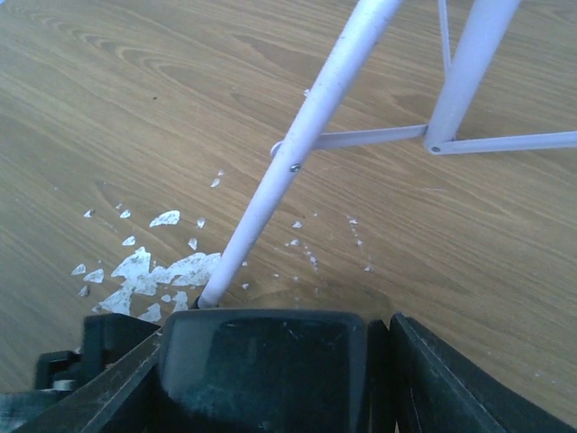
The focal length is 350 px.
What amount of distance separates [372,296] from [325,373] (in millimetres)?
197

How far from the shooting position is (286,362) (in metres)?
0.069

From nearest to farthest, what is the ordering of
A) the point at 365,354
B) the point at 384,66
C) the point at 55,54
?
the point at 365,354 → the point at 384,66 → the point at 55,54

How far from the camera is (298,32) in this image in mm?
379

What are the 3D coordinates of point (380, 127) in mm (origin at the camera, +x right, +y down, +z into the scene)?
(81, -81, 315)

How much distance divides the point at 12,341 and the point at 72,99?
24.8 cm

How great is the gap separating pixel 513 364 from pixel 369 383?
21.3 centimetres

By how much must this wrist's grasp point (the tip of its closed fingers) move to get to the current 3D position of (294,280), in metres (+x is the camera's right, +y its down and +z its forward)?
(0.003, 0.014, 0.172)

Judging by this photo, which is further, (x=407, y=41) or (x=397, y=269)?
(x=407, y=41)

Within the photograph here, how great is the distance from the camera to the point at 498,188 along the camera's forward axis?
10.96 inches

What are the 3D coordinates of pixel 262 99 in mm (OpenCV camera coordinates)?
(-27, -116, 346)

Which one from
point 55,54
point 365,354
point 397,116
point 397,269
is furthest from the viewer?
point 55,54

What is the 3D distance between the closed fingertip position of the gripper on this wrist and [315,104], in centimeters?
9.1

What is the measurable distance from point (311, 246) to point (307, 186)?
2.14 inches

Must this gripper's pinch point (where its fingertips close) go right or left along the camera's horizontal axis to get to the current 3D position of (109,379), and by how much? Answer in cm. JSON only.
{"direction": "left", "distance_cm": 3.3}

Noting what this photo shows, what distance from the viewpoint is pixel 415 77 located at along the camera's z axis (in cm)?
33.5

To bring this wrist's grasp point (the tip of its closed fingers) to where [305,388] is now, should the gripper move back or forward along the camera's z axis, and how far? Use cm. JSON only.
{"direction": "back", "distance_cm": 2.9}

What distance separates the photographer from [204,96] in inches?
14.03

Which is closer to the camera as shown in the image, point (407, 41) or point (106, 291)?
point (106, 291)

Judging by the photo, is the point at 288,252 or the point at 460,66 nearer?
the point at 460,66

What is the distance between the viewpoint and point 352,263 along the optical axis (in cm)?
26.7

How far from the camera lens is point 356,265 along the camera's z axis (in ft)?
0.874

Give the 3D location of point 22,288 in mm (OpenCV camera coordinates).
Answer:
(-223, 59, 291)

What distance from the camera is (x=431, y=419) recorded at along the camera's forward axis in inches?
2.98

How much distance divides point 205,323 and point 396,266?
8.37 inches

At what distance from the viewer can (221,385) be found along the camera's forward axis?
0.068 metres

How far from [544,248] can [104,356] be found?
0.958 ft
